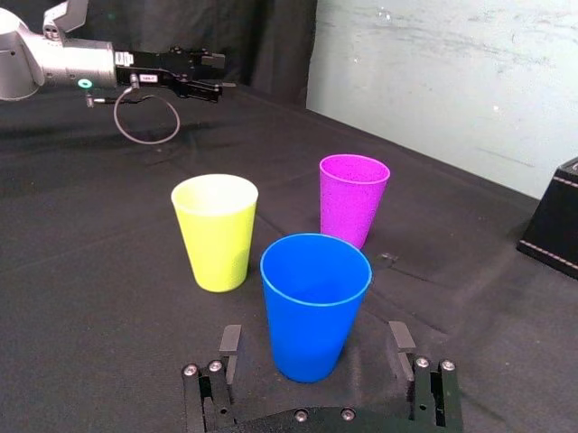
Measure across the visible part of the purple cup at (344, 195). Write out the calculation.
Real span ≈ 5.6 cm
Opposite edges: (319, 186), (378, 208)
Span in pixels = √((378 − 319)² + (208 − 186)²) = 63 px
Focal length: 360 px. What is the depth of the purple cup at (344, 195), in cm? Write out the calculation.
Depth = focal length × real span ÷ span in pixels = 360 × 5.6 ÷ 63 = 32.0 cm
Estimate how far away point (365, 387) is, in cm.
22.9
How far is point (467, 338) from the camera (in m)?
0.268
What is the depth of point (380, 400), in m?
0.222
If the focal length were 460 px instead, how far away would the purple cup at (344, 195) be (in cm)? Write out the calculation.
Depth = focal length × real span ÷ span in pixels = 460 × 5.6 ÷ 63 = 40.9 cm
